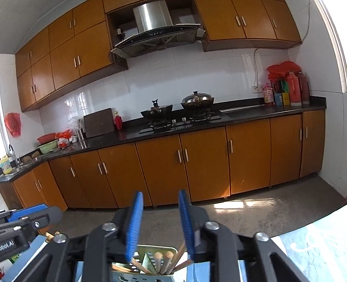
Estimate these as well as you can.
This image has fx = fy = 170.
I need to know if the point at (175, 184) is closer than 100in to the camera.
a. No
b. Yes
b.
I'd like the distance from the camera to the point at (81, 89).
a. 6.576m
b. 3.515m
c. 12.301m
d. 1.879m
d.
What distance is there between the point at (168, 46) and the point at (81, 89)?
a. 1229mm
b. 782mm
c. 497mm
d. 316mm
a.
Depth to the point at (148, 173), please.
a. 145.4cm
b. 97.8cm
a.
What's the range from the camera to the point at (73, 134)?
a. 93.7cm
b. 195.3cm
b.
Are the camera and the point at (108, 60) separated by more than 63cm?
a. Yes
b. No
a.
